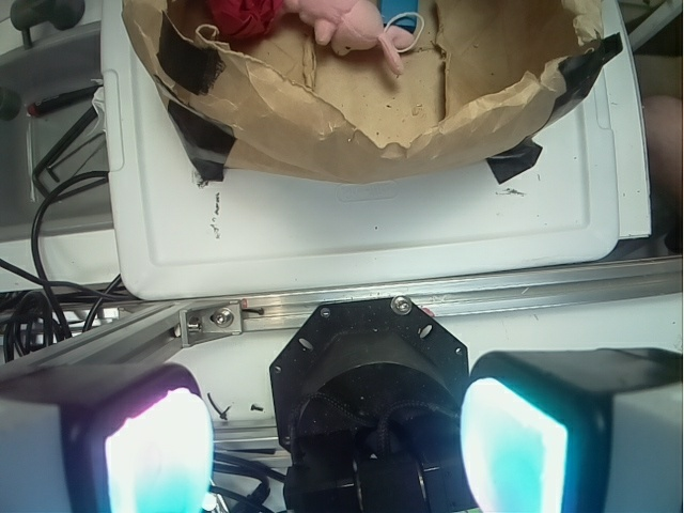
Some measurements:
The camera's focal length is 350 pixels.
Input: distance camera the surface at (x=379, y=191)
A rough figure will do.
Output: Around 291 mm.
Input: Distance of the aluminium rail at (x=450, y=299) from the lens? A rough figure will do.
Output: It's 295 mm away.
